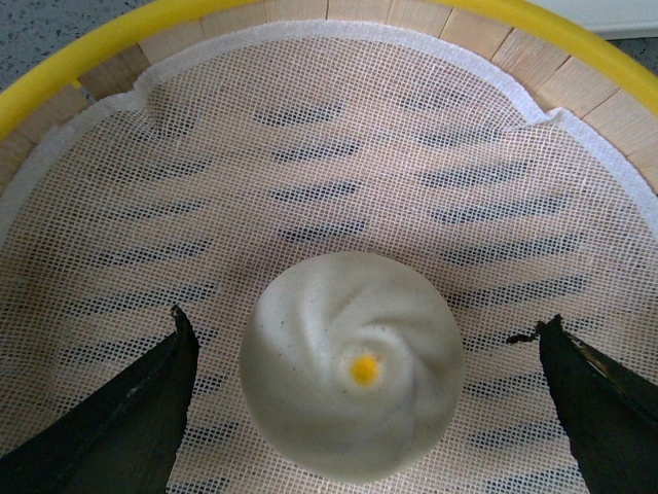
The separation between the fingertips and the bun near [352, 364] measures 0.018 meters.
